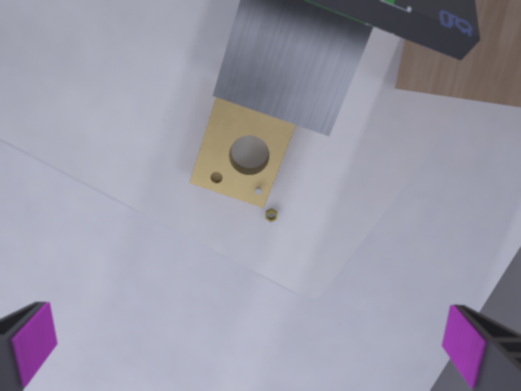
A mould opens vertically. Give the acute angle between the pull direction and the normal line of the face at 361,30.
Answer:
0°
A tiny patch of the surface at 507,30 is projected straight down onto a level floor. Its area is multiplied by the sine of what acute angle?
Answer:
0°
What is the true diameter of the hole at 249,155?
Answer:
0.030 m
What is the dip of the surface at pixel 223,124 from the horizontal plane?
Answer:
0°
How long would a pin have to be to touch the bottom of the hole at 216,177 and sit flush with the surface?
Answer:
0.008 m
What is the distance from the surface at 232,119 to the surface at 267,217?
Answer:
0.089 m
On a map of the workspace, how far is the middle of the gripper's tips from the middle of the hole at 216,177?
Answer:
0.033 m
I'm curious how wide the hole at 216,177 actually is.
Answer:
0.009 m
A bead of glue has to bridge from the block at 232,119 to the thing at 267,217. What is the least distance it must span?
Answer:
0.010 m
